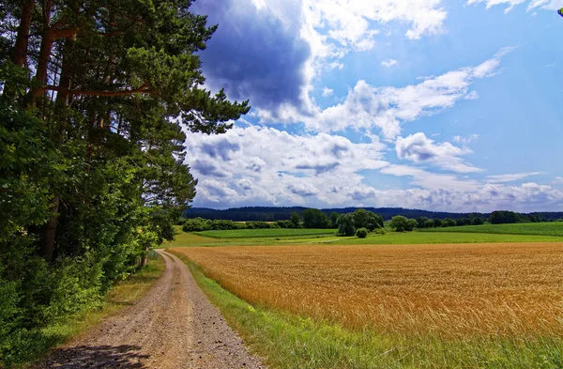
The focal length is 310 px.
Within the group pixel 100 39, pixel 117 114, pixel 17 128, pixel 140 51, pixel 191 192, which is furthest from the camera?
pixel 191 192

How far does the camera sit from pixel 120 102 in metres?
11.9

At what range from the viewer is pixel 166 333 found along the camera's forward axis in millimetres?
9148

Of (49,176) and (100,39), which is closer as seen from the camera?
(49,176)

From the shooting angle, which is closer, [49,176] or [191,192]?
[49,176]

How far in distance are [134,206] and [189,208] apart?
555 inches

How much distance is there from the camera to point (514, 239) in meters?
73.9

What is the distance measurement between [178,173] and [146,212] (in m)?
5.76

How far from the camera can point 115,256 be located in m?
14.9

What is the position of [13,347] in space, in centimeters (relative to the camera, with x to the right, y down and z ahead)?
(-604, 368, 693)

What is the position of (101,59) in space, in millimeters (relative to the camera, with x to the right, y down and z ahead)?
(-6786, -4713, 11609)

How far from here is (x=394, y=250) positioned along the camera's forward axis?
170 ft

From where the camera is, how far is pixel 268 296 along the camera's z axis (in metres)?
14.5

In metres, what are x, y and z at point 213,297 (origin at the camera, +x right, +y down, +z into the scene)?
(-3.53, 5.84, 15.95)

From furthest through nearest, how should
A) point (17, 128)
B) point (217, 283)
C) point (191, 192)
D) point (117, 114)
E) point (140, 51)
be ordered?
1. point (191, 192)
2. point (217, 283)
3. point (117, 114)
4. point (140, 51)
5. point (17, 128)

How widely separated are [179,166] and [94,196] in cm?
1289

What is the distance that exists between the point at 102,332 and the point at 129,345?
2008 millimetres

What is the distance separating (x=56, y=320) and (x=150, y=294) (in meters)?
8.30

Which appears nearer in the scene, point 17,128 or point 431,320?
point 17,128

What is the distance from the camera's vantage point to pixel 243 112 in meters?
11.7

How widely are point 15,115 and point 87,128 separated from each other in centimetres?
475

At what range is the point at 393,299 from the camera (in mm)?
14508

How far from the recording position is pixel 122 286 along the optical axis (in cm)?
2006
